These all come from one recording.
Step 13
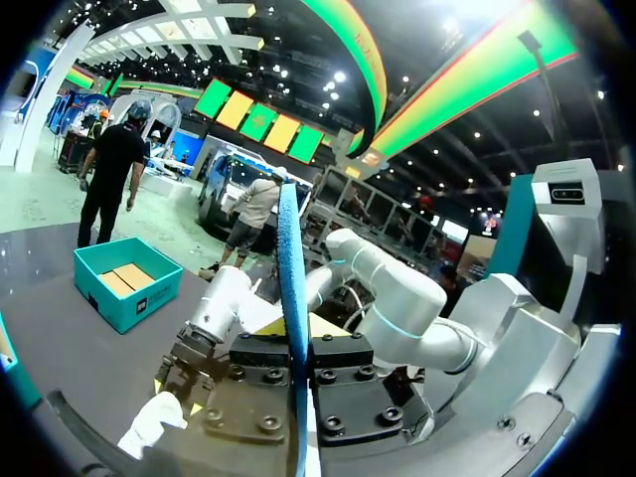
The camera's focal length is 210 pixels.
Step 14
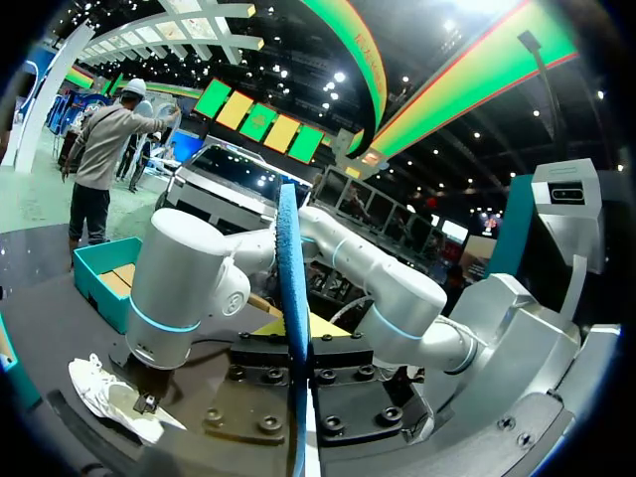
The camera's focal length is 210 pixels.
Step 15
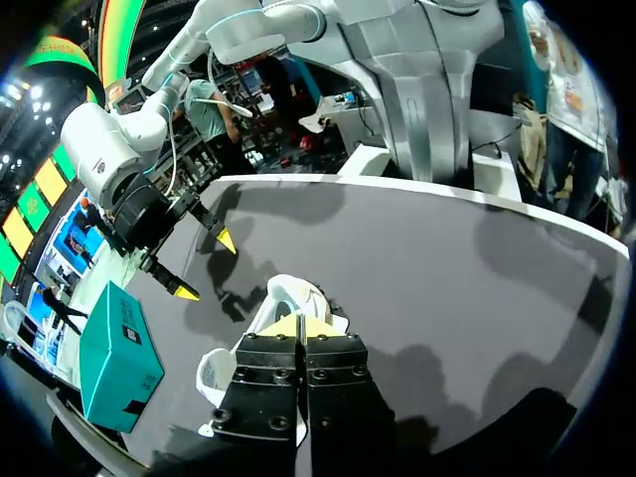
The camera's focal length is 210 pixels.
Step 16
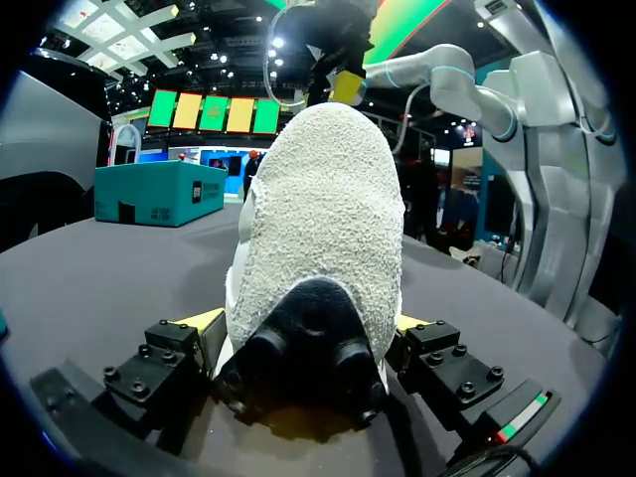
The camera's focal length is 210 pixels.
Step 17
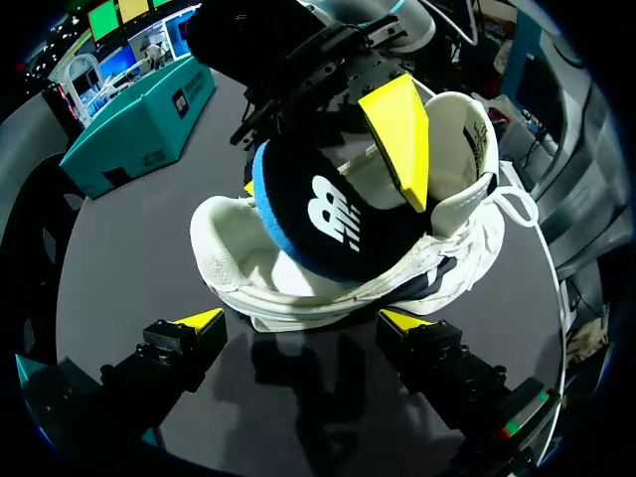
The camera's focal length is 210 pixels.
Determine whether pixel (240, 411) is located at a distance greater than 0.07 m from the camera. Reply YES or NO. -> YES
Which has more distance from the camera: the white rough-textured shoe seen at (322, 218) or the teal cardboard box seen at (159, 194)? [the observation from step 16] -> the teal cardboard box
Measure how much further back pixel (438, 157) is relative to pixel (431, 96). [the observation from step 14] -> 2.17 m
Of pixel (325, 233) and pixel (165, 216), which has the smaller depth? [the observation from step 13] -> pixel (325, 233)
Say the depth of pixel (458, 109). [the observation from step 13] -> 2.95 m
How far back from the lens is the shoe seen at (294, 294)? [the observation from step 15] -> 0.21 m
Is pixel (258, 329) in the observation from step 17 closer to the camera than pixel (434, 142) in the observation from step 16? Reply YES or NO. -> YES
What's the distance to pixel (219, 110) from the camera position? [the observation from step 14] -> 5.50 m
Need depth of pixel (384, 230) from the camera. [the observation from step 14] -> 2.31 m
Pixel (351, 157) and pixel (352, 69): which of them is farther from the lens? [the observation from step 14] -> pixel (351, 157)
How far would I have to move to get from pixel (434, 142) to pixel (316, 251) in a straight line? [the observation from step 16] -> 3.26 m
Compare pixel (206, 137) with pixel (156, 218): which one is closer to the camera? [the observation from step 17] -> pixel (156, 218)
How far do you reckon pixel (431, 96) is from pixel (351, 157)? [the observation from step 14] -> 3.32 m
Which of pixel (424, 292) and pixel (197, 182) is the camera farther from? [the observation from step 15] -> pixel (197, 182)
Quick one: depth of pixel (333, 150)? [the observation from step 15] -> 2.11 m
